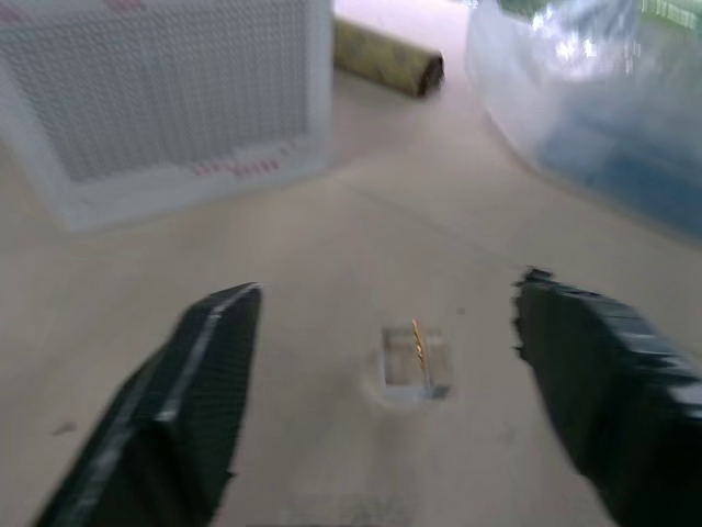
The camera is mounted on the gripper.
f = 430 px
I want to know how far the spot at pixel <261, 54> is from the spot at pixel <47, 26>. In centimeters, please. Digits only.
9.1
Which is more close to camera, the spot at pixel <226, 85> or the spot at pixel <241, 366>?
spot at pixel <241, 366>
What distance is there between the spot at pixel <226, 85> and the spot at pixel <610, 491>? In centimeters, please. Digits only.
22.4
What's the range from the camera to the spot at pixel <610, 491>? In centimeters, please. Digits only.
6.7
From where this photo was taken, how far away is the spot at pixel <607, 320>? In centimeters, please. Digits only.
7.2
